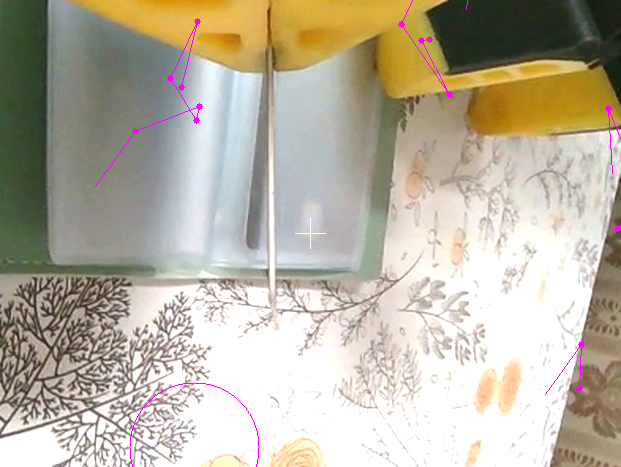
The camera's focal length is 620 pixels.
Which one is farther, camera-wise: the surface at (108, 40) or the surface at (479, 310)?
the surface at (479, 310)
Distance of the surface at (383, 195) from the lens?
0.222 metres
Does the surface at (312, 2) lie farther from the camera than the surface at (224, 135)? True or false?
false
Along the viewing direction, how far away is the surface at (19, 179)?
0.128 metres
